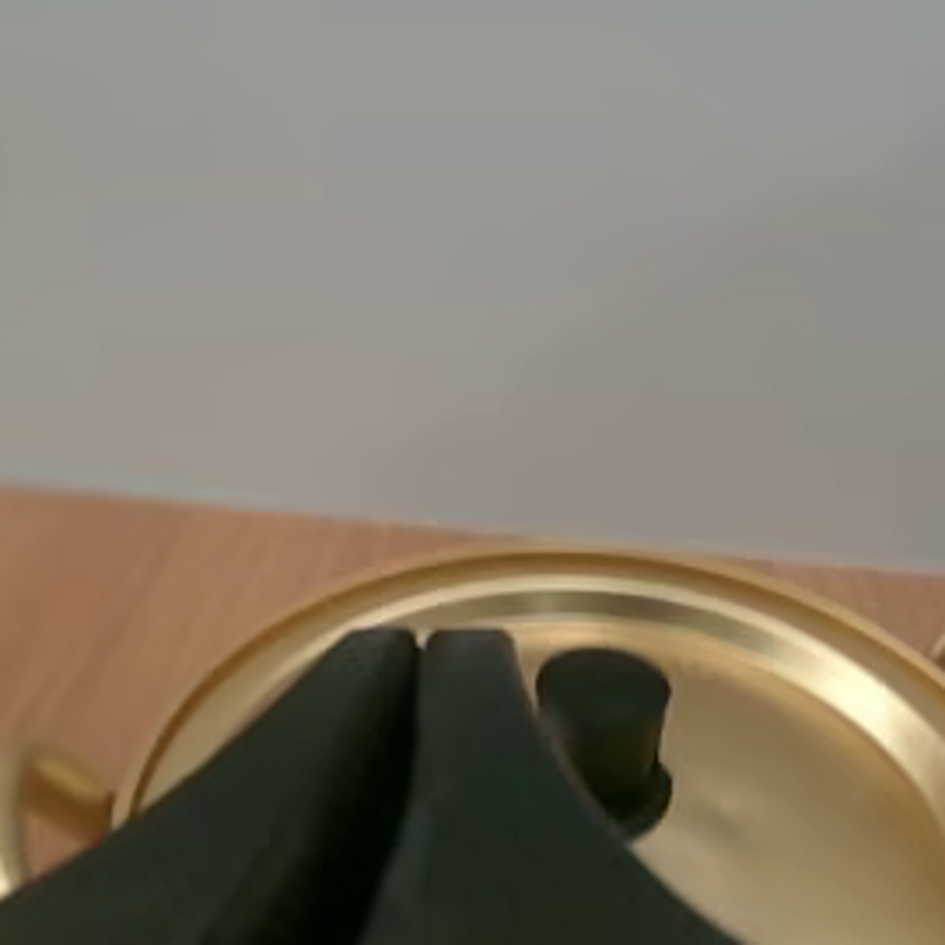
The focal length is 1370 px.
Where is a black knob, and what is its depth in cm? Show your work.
Location: (600, 694)
Edges: (580, 649), (663, 815)
Apparent span = sqrt((663 - 580)^2 + (815 - 649)^2) = 186 px
Actual span ≈ 3.1 cm
Depth = focal length * actual span / apparent span = 1370 * 3.1 / 186 = 22.8 cm
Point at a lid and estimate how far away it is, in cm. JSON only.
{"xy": [855, 824], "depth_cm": 24.8}
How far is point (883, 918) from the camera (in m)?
0.228
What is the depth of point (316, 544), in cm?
43.1
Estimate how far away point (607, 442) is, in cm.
43.8
